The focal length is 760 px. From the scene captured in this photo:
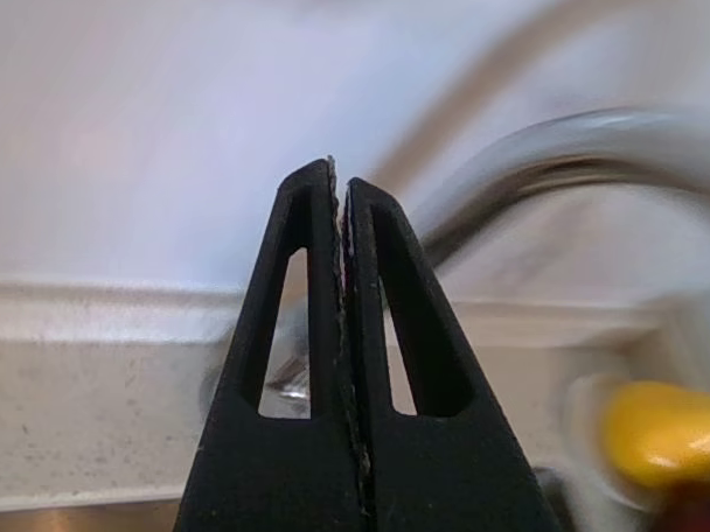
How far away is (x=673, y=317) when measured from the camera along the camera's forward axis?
2.144 feet

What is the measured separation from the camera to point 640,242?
522mm

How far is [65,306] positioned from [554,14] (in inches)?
11.10

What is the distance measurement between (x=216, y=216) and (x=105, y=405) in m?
0.137

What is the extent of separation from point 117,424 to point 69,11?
0.255m

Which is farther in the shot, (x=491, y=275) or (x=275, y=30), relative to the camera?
(x=491, y=275)

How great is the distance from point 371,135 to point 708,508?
14.19 inches

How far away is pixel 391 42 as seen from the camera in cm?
29.2

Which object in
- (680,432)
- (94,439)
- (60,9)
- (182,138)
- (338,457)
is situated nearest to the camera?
(338,457)

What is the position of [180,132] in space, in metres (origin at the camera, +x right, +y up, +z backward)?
(-0.073, 0.056, -0.307)

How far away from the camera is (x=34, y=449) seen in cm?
38.8

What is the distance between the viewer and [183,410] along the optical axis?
1.460 ft

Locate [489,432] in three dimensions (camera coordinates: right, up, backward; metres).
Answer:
(0.015, -0.018, -0.088)

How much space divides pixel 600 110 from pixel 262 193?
16.5 centimetres

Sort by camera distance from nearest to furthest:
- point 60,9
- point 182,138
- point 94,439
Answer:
point 60,9 < point 182,138 < point 94,439

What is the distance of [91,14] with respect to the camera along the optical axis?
9.48 inches

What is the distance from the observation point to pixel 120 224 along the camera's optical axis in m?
0.354

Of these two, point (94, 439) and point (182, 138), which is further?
point (94, 439)

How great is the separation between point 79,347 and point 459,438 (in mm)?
384

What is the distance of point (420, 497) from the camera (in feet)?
0.260

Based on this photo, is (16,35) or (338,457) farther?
(16,35)

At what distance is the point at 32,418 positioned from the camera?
396mm

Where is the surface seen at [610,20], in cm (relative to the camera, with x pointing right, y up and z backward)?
(10.3, 10.0, -31.6)
